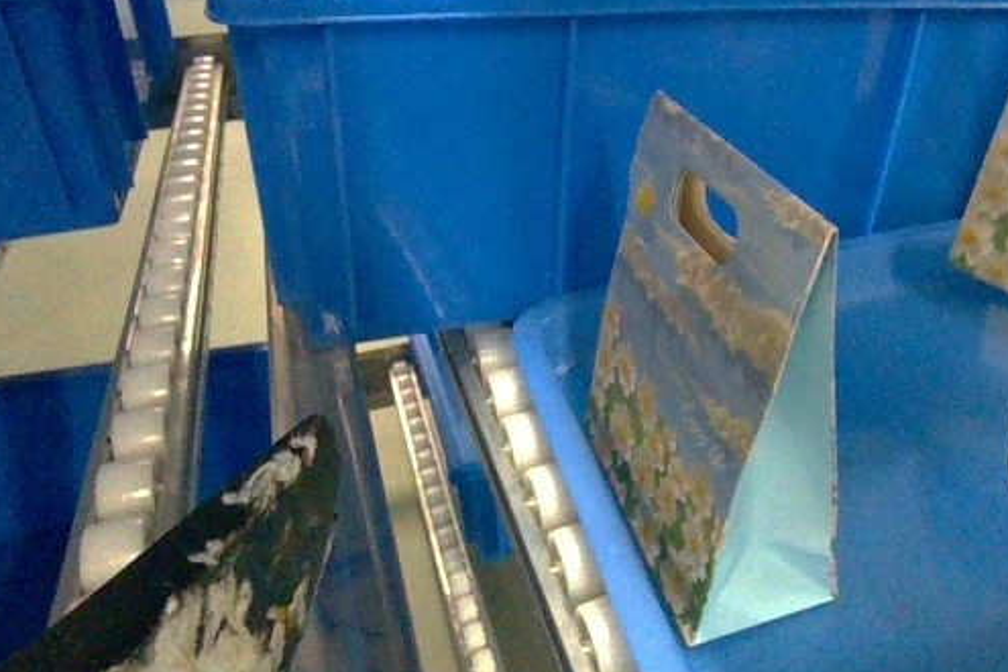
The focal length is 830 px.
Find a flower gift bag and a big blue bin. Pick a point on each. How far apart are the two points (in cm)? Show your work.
Flower gift bag: pixel (713, 367), depth ≈ 25.8 cm
Big blue bin: pixel (453, 64), depth ≈ 34.2 cm
Offset across the image ≈ 15.0 cm
Depth offset = 34.2 − 25.8 = 8.4 cm
Distance = √(offset across the image² + depth offset²) = √(15.0² + 8.4²) = 17.2 cm
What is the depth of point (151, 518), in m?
0.340
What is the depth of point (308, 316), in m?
0.379
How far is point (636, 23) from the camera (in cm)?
36.6
